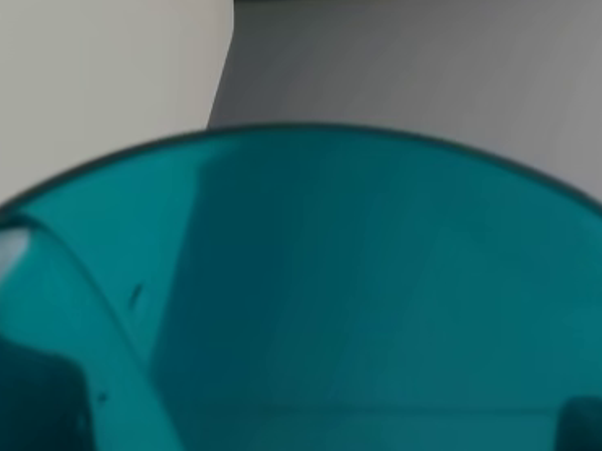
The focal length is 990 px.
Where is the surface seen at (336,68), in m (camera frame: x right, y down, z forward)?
(0.024, -0.104, 0.652)

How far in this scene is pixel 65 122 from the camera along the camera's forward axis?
0.361m

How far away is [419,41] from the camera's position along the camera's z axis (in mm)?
645

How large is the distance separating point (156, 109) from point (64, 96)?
4.07 inches

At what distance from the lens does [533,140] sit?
1.911 feet

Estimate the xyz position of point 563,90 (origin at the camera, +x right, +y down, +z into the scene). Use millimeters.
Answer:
(156, -81, 594)

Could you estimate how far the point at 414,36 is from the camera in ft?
2.126

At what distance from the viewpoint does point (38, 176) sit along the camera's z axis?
33.9 cm

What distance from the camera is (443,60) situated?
2.068 feet

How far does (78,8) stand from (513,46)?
33.1 cm

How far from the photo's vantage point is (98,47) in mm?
391

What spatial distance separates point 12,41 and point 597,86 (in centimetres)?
38.1

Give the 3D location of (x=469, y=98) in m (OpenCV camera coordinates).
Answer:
(0.104, -0.079, 0.610)

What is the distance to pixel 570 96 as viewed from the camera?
0.591m

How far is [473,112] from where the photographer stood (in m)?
0.604

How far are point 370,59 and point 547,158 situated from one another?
140 millimetres
